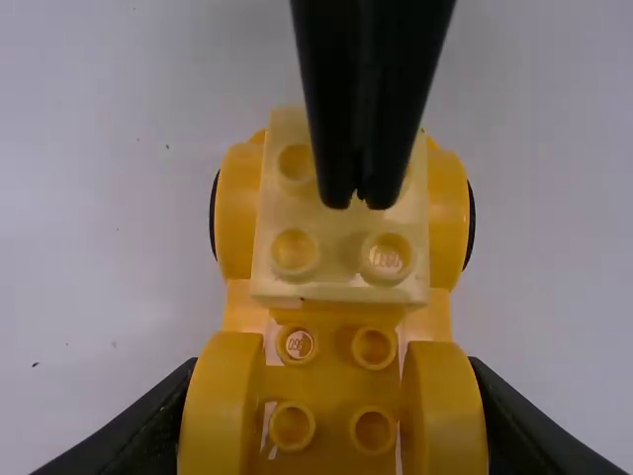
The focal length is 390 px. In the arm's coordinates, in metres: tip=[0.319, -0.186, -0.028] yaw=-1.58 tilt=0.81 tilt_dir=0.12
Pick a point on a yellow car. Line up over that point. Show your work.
Yellow car: at (331, 387)
Spot straight below the gripper: (331, 381)
Gap right in the picture ≈ 0.003 m
Gap up in the picture ≈ -0.001 m
Picture right, in the arm's axes = (cos(yaw), sin(yaw)) = (cos(-1.58), sin(-1.58)) = (-0.009, -1.000)
Picture up, in the arm's axes = (-sin(yaw), cos(yaw)) = (1.000, -0.009)
Move = gap right · picture right + gap up · picture up = 0.003 · (-0.009, -1.000) + (-0.001) · (1.000, -0.009) = (-0.001, -0.003) m
New position = tip + move = (0.319, -0.186) + (-0.001, -0.003) = (0.318, -0.189) m
Distance to move = √((-0.001)² + (-0.003)²) = 0.003 m
Lined up before moving (within 0.02 m)? 0.003 < 0.02, so yes
